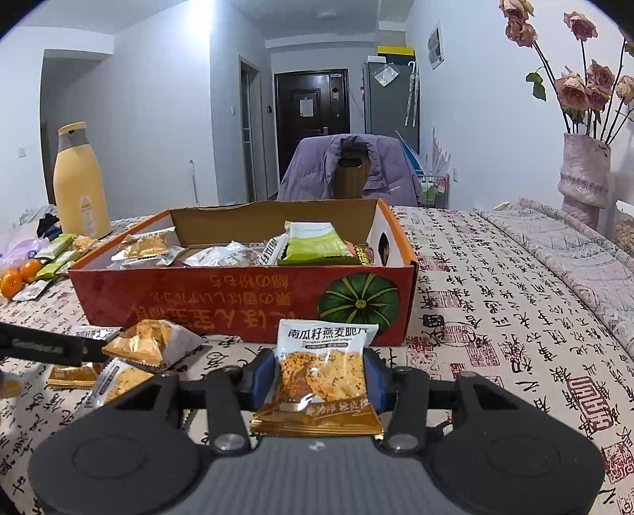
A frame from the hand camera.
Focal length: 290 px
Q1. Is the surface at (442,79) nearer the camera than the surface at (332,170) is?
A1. no

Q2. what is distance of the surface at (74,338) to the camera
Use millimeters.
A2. 155 mm.

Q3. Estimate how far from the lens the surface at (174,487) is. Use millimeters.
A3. Close to 39 mm.

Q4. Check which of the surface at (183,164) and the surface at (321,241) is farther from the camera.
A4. The surface at (183,164) lies farther out.

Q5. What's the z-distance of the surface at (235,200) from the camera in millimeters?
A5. I'd estimate 3142 mm.

